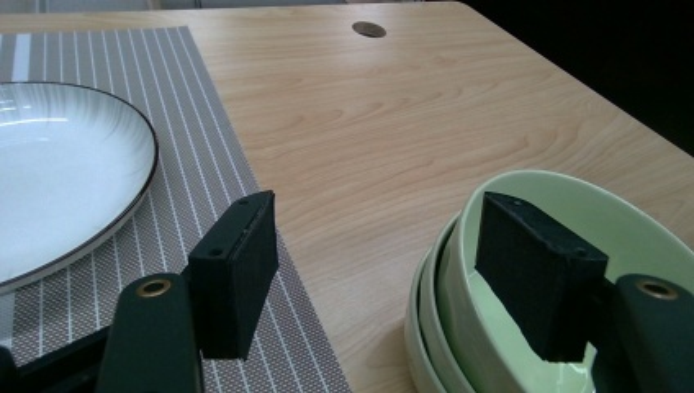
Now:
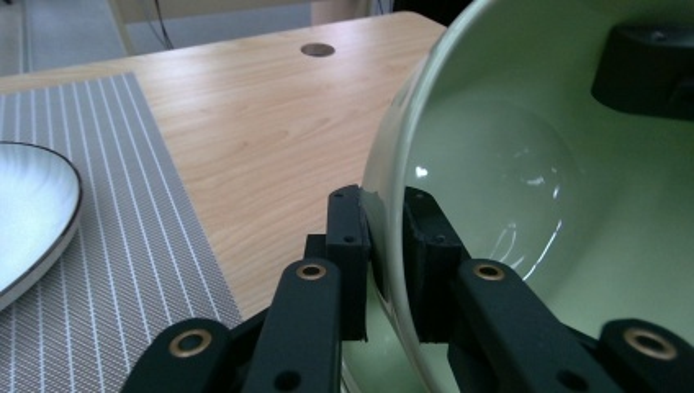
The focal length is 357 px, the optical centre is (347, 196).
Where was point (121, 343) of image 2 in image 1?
hidden
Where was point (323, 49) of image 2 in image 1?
[374, 30]
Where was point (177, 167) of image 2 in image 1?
[236, 133]
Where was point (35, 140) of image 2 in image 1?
[96, 85]
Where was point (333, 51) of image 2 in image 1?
[384, 33]
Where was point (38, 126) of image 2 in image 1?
[98, 72]
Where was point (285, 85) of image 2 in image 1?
[338, 63]
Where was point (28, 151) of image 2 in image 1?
[100, 97]
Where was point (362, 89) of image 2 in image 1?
[413, 77]
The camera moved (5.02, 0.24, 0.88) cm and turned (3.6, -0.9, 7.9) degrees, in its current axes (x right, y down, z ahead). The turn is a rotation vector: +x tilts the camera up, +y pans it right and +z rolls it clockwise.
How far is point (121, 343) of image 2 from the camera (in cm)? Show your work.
In image 1: hidden, so can't triangulate
Depth by eye ≈ 20.1 cm
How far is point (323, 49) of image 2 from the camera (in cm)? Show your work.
In image 1: (374, 30)
Lens distortion: small
Corrected for the turn = (374, 30) rotated by (-3.6, 0.9, -7.9) degrees = (358, 54)
Shift in x = 358 − 323 = 35 px
Pixels from centre = 358 − 347 = 11 px
Depth = (focal length × move right − pixels from centre × move ahead) / shift = (357 × 5.02 − 11 × 0.88) / 35 = (1792.14 − 9.68) / 35 = 1782.46 / 35 = 50.9 cm
